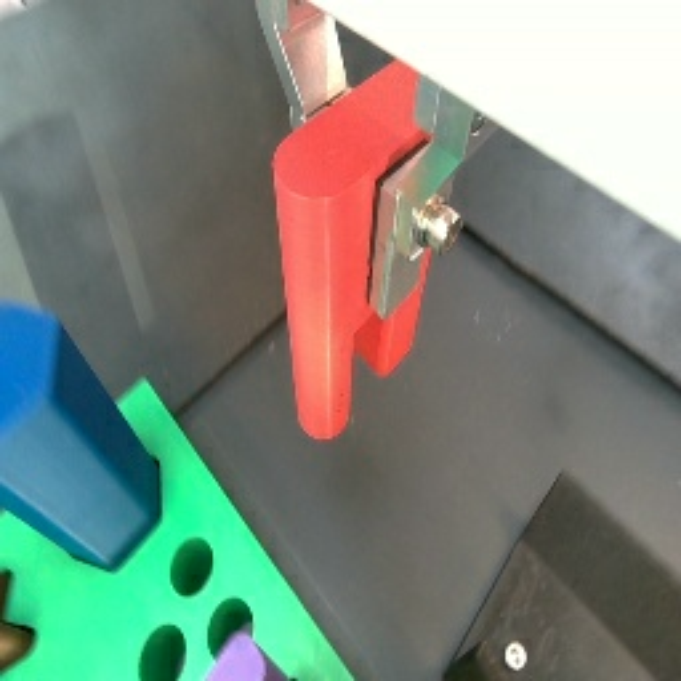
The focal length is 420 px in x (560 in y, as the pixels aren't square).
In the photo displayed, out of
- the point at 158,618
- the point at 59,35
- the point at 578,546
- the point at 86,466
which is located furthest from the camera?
the point at 59,35

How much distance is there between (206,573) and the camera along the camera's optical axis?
0.24 meters

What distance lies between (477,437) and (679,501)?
0.13 metres

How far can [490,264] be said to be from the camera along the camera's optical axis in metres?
0.36

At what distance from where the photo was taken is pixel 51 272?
25.7 cm

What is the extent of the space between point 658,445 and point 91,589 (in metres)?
0.35

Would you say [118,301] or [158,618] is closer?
[158,618]

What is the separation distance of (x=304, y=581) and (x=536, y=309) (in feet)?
0.78

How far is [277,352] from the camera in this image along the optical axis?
1.074ft

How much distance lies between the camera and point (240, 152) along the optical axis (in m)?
0.31

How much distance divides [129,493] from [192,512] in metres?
0.04

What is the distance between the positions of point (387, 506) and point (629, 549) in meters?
0.13

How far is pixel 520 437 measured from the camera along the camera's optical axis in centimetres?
28.7

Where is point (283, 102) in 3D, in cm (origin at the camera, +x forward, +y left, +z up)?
(32.6, 3.9, 14.2)

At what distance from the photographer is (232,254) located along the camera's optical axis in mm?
312

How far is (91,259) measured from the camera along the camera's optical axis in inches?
10.53

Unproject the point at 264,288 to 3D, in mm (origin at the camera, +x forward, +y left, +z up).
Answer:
(326, 53, 32)

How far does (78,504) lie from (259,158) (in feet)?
0.73

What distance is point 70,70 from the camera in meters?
0.26

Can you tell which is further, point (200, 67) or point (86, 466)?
point (200, 67)

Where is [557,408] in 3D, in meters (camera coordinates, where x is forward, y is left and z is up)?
(0.296, -0.161, -0.035)

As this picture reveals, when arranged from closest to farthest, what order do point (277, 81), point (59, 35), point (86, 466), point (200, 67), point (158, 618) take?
point (86, 466) < point (158, 618) < point (59, 35) < point (200, 67) < point (277, 81)

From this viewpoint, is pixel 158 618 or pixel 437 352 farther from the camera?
pixel 437 352
